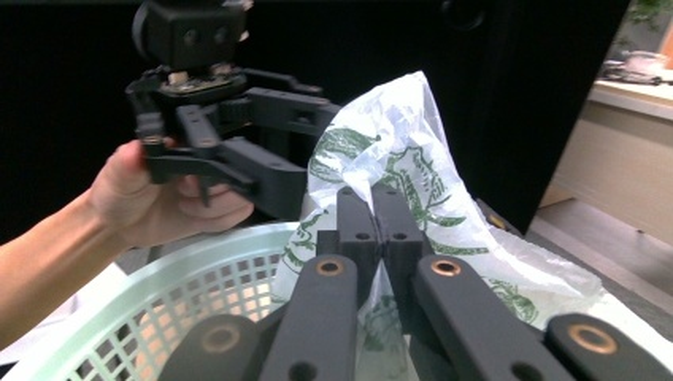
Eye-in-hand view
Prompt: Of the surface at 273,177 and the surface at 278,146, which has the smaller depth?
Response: That would be the surface at 273,177.

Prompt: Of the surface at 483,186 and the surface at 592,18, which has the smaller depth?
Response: That would be the surface at 592,18.

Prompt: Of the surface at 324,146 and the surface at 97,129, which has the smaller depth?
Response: That would be the surface at 324,146.

